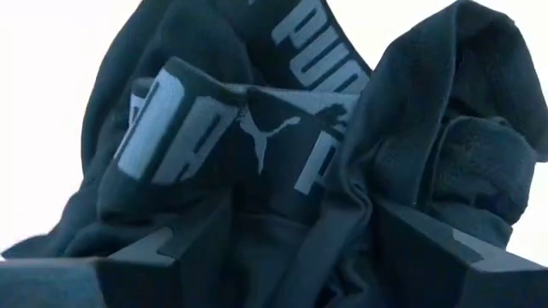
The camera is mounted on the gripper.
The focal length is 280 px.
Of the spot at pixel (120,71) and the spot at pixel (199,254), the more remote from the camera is the spot at pixel (120,71).
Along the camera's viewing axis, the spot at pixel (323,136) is 9 centimetres out.
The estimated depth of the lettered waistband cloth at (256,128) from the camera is 10 centimetres.
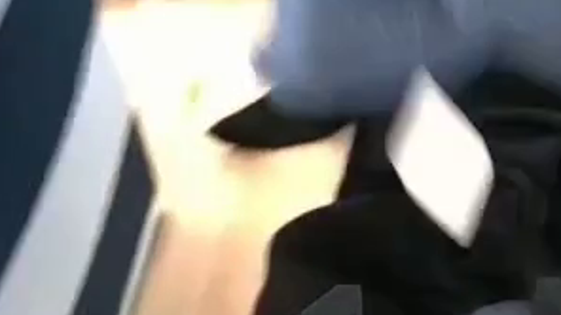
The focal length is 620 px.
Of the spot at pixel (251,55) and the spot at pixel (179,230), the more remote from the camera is the spot at pixel (251,55).
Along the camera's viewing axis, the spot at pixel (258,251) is 41 centimetres out.
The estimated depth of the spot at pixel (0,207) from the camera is 23 centimetres.
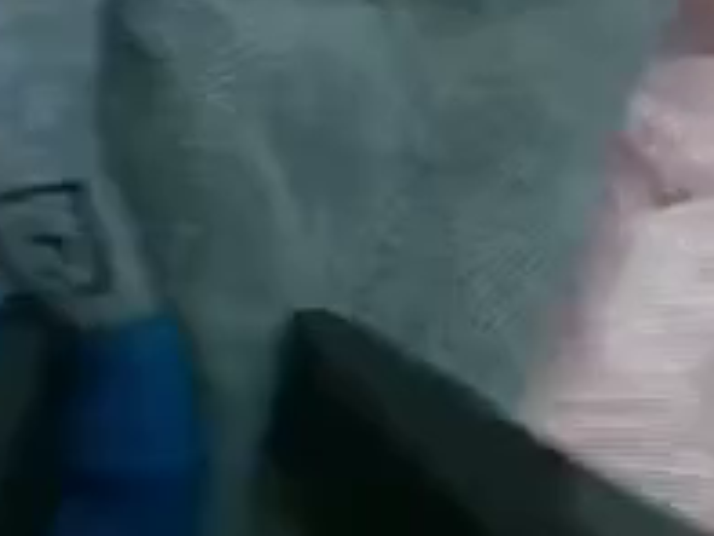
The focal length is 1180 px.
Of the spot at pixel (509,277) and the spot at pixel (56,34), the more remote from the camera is the spot at pixel (509,277).
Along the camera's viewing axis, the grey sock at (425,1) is 13 centimetres out.
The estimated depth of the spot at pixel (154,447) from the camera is 9 centimetres.
